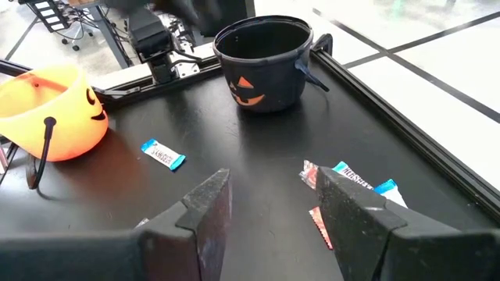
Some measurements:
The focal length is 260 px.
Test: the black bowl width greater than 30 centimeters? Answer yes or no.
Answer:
no
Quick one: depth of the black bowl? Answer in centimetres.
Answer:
39.5 centimeters
